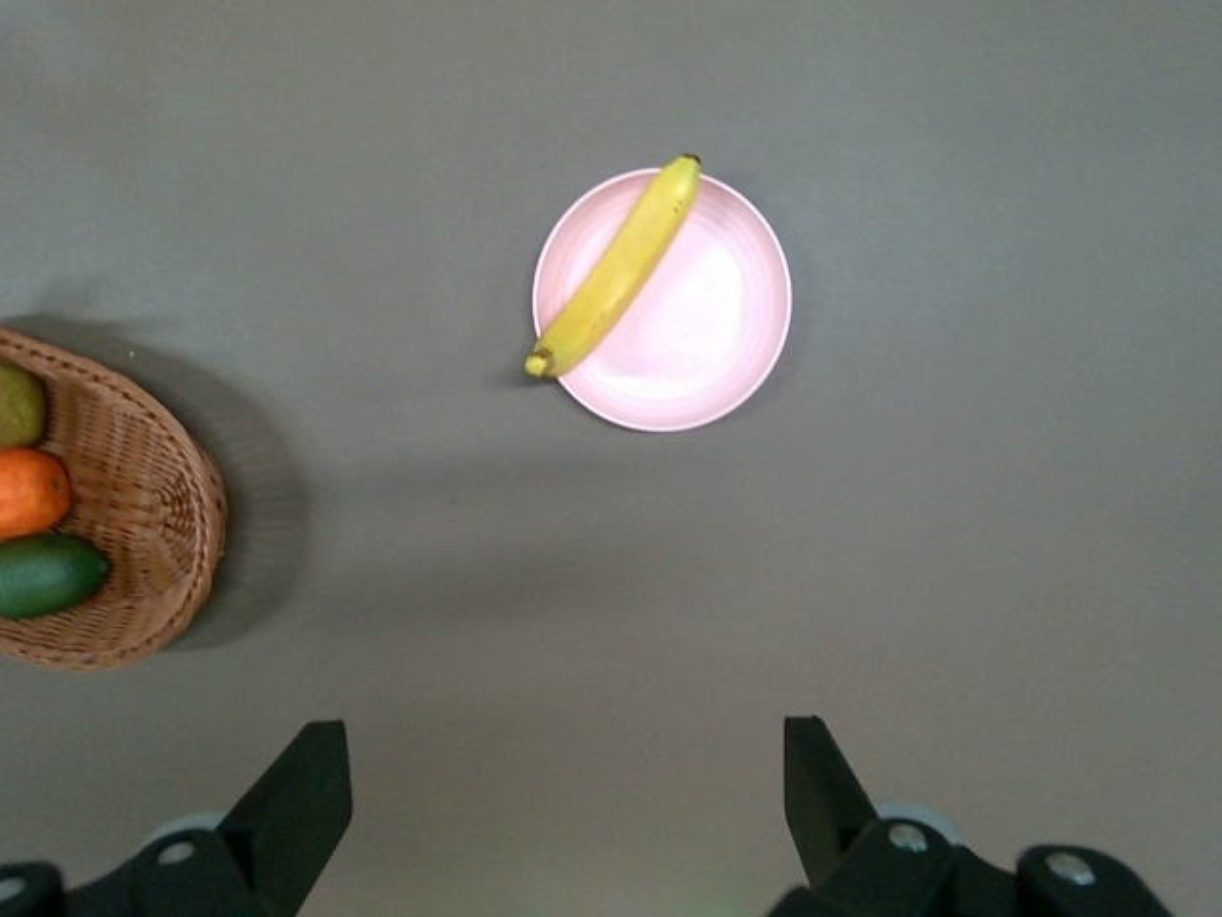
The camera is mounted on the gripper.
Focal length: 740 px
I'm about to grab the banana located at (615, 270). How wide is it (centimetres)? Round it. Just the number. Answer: 4
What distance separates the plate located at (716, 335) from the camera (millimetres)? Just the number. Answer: 578
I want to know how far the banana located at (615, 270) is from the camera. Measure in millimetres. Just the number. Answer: 528
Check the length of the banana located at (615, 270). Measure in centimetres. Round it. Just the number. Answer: 19
